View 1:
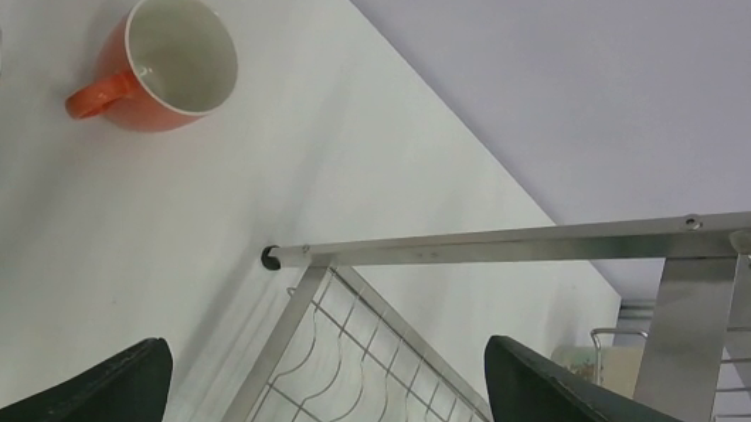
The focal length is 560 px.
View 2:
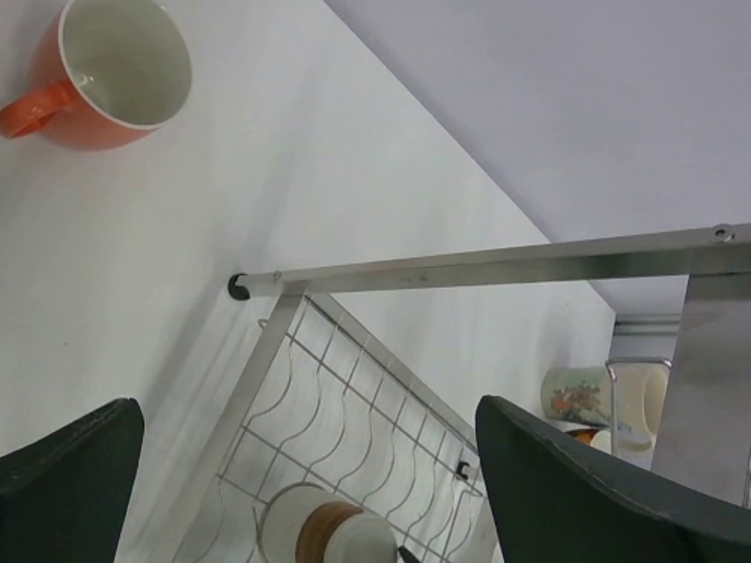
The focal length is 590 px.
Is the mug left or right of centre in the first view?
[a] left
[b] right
a
